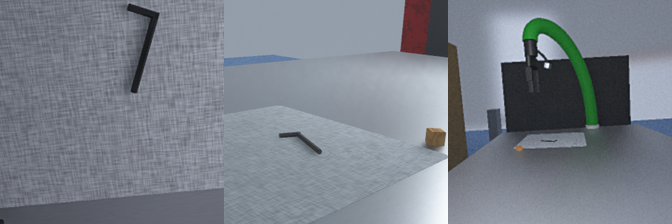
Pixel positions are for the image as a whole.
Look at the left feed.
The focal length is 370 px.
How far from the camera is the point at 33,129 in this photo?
1.312 feet

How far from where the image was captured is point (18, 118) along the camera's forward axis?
0.40 meters

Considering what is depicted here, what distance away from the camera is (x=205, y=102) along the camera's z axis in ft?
1.22

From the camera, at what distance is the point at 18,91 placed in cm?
39.2

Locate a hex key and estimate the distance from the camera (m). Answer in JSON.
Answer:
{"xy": [146, 41], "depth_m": 0.359}

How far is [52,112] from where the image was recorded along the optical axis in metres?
0.39

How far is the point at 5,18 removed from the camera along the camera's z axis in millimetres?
378
